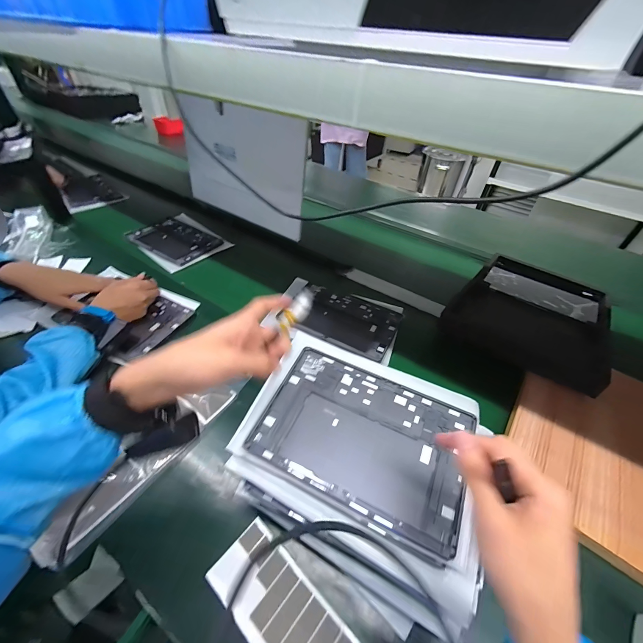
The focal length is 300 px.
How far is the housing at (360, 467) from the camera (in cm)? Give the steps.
Edges: (250, 433), (460, 521)
Real span ~ 29.3 cm
Span in pixels = sqrt((460 - 250)**2 + (521 - 433)**2) = 228 px
Depth = focal length * real span / span in pixels = 300 * 29.3 / 228 = 38.6 cm
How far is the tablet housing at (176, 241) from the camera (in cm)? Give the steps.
Edges: (127, 234), (224, 242)
Real span ~ 29.0 cm
Span in pixels = sqrt((224 - 127)**2 + (242 - 234)**2) = 97 px
Depth = focal length * real span / span in pixels = 300 * 29.0 / 97 = 89.7 cm
